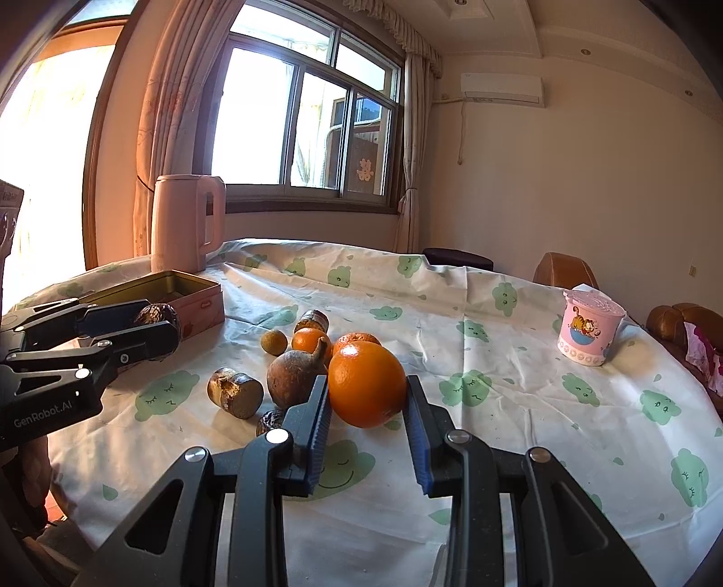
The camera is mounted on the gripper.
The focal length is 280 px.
Between point (261, 340) and point (361, 106), the one that lies farther from the camera is point (361, 106).
Seen from the camera, point (425, 87) lies at a depth of 1.9 meters.
Point (534, 141) appears at a camera distance of 1.7 meters.
From the lens, point (338, 157) is about 1.8 meters away.
Measured from the camera, point (441, 107) is 2.1 meters away.
The distance separating point (261, 340) and point (425, 87) is roughly 2.8 meters.
Point (534, 141) lies at a distance from point (165, 455) of about 2.8 meters.
